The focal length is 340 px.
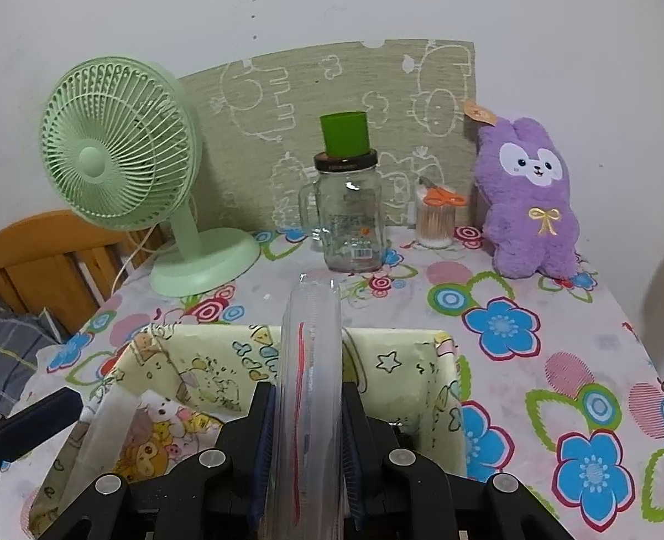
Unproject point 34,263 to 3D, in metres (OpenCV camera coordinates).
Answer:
(-0.782, -0.045, 0.646)

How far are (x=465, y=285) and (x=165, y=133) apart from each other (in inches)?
14.00

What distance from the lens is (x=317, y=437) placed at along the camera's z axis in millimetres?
95

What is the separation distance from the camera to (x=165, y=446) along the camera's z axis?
12.8 centimetres

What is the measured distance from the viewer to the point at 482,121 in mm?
396

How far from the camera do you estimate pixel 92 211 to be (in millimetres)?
319

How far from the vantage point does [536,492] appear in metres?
0.161

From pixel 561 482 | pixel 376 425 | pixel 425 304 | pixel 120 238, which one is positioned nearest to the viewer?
pixel 376 425

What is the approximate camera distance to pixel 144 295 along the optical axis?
43.1cm

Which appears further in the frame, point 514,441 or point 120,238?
point 120,238

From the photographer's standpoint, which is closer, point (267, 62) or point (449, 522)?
point (449, 522)

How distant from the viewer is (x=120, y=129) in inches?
10.46

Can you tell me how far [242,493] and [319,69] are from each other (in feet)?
1.599

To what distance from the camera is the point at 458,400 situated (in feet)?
0.442

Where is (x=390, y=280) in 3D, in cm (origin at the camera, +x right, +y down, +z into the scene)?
(6.8, 1.1, 39.2)

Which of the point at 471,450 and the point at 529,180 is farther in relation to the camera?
the point at 529,180

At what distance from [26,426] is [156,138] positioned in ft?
0.914

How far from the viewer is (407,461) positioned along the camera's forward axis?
0.073 meters

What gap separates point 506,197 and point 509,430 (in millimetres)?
269

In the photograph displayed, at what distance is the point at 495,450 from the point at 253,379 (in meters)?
0.177

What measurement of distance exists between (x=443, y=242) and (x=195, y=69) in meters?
0.446

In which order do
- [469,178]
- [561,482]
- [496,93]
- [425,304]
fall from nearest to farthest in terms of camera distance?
[561,482]
[425,304]
[496,93]
[469,178]

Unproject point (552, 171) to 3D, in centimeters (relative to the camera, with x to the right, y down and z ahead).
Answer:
(27.6, -12.9, 34.9)
